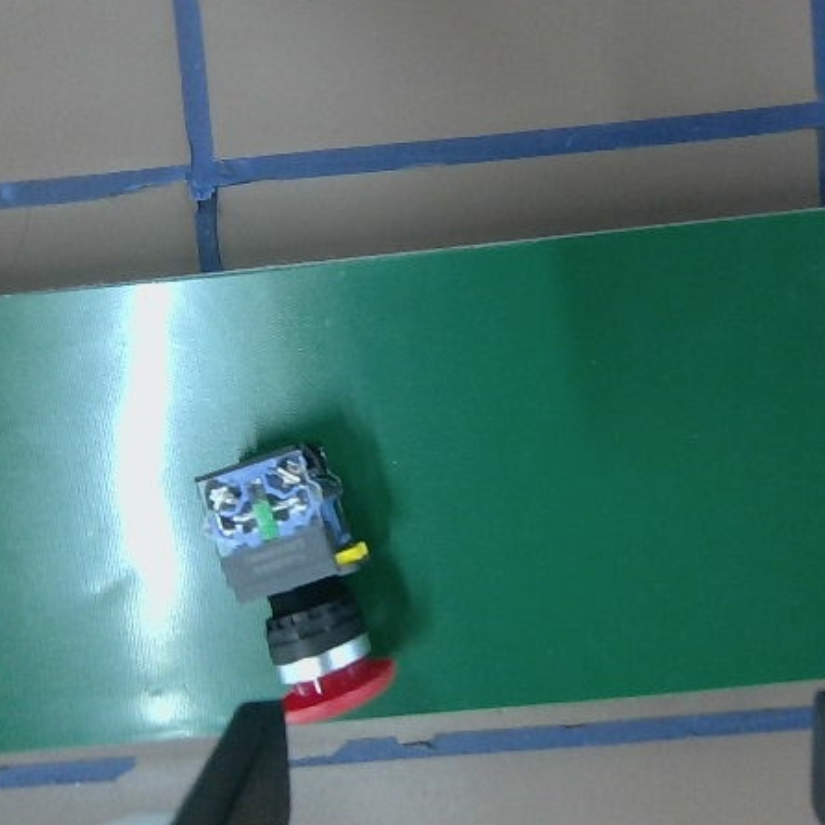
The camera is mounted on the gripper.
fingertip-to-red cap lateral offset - left by 55 millimetres
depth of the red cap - 267 millimetres
